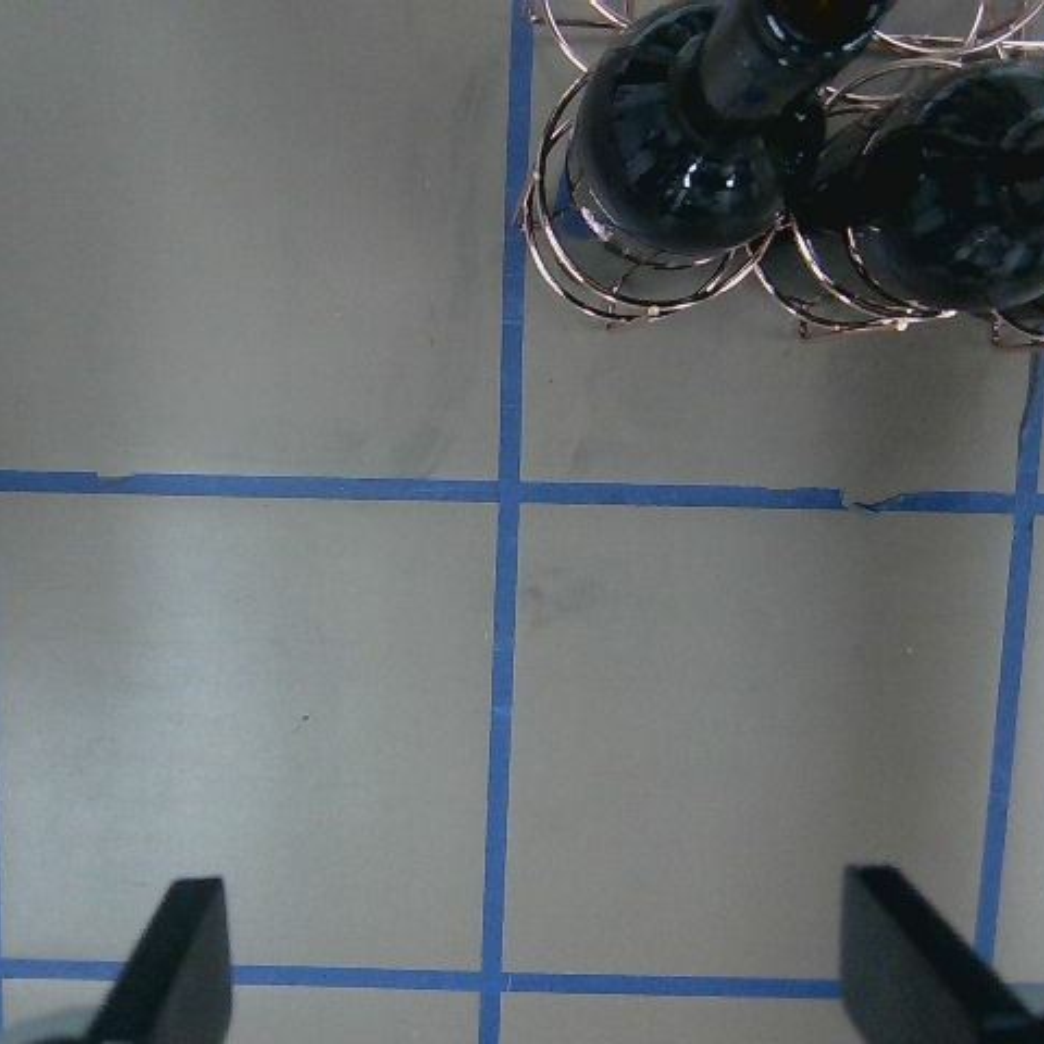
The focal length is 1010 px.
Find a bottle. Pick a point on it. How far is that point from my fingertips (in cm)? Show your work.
Where the fingertips would meet: at (529, 893), depth ≈ 16.0 cm
Bottle: at (697, 125), depth ≈ 27.4 cm
Forward = object depth - fingertip depth = 27.4 - 16.0 = 11.4 cm
Right of the fingertips ≈ 5.4 cm
Down from the fingertips ≈ -16.7 cm
Straight-line distance = sqrt(forward^2 + right^2 + down^2) = sqrt(11.4^2 + 5.4^2 + (-16.7)^2) = 20.9 cm
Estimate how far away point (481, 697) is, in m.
0.474
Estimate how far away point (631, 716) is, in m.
0.475
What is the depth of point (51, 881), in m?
0.487
